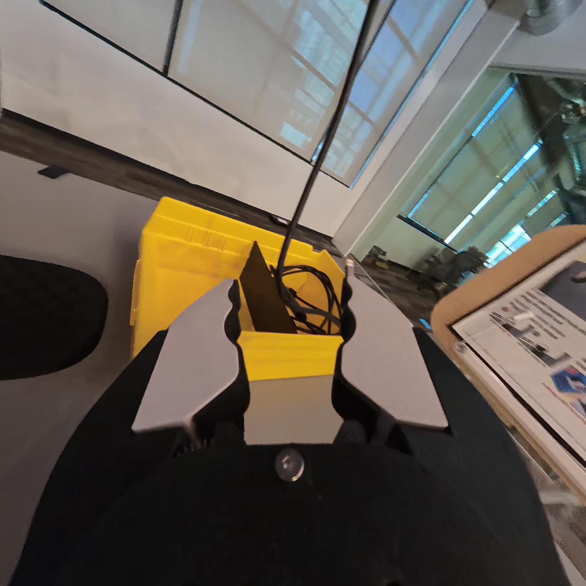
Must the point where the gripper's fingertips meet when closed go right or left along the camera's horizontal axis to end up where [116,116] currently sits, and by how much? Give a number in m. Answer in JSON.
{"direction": "left", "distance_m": 1.423}

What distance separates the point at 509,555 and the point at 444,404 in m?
0.030

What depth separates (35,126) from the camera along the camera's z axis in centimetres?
188.0

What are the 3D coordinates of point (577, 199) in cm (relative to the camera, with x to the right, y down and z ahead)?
(494.8, -161.9, 427.0)

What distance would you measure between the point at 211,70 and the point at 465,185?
4.174 meters

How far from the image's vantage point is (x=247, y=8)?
1910 mm

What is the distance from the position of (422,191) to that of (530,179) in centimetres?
260.7

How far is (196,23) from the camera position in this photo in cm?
185.8

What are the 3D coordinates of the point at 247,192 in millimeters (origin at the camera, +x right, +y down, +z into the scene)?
(-510, -1142, 2783)

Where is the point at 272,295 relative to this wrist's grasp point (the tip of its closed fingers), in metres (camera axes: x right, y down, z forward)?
(-0.026, 0.011, 0.179)

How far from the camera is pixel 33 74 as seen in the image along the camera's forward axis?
66.64 inches

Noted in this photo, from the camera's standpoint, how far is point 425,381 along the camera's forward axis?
0.236ft

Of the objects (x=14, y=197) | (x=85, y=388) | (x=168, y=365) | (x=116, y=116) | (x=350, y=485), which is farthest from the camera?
(x=116, y=116)

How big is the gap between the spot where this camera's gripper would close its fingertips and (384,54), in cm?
343.4

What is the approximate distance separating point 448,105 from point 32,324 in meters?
3.657

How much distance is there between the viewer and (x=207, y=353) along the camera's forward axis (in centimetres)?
8.1

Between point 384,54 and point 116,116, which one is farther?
point 384,54

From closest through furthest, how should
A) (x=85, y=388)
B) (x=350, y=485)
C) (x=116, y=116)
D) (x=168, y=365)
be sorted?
(x=350, y=485) → (x=168, y=365) → (x=85, y=388) → (x=116, y=116)

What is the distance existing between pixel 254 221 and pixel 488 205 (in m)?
4.763

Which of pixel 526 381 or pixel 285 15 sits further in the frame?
pixel 285 15

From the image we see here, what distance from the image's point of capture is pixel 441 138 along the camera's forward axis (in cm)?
293.9

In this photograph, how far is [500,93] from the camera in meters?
3.205

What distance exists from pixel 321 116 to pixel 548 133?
3996 millimetres

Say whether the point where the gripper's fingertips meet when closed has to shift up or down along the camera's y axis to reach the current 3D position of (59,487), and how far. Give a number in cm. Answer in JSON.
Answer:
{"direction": "down", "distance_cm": 4.7}

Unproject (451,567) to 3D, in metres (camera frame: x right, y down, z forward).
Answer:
(0.025, 0.042, 0.038)

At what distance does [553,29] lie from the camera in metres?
2.094
